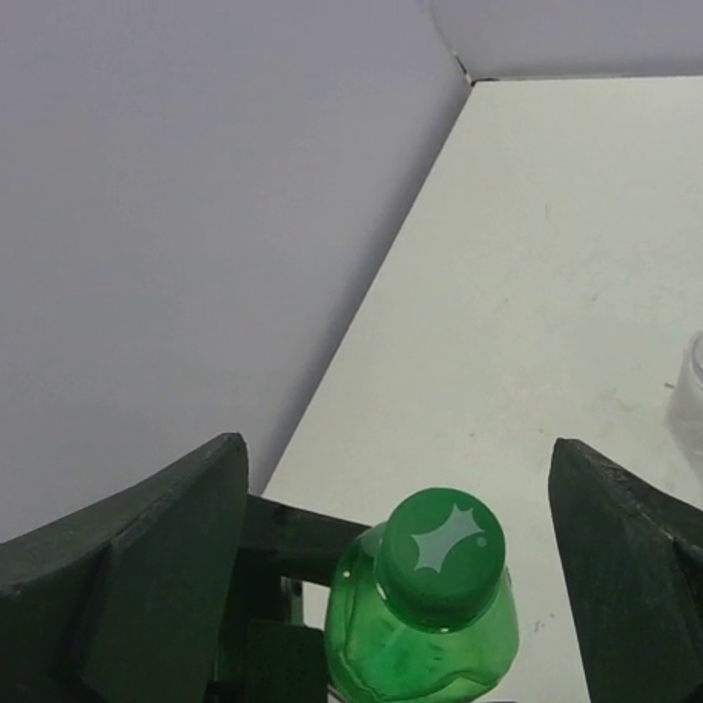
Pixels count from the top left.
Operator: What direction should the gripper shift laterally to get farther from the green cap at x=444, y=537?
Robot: left
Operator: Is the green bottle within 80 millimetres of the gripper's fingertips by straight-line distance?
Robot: Yep
